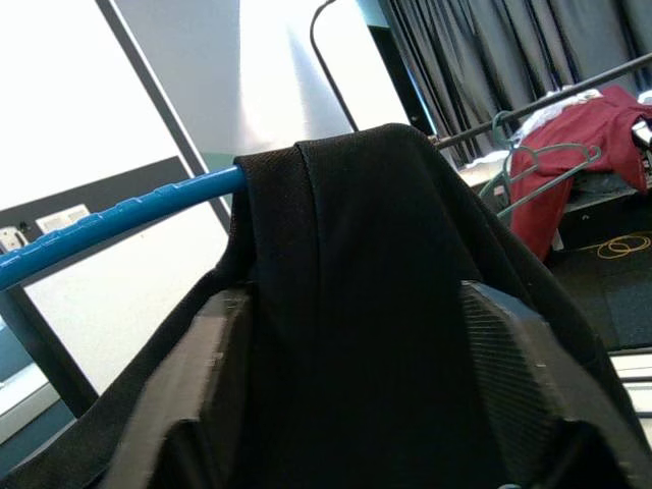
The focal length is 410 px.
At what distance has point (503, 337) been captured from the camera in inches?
3.33

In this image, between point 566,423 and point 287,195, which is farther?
point 287,195

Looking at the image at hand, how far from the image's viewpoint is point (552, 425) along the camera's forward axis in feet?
0.22

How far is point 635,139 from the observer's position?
1.18 m

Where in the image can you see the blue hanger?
(123, 214)

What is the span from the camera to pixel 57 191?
1052mm

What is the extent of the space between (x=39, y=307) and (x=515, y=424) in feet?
3.95

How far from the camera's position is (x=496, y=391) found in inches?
3.38

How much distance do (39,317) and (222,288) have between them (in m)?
1.15

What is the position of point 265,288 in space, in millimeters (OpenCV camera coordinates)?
(-16, 14, 108)

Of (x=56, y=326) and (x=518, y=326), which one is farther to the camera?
(x=56, y=326)

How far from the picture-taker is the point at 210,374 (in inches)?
2.83

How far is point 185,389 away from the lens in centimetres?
6.9

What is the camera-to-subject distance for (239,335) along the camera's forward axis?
0.09 meters

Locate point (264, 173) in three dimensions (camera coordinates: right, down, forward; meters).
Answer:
(-0.016, -0.015, 0.104)

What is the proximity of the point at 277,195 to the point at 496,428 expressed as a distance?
72mm

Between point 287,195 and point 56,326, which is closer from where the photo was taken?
point 287,195

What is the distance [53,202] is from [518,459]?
48.15 inches
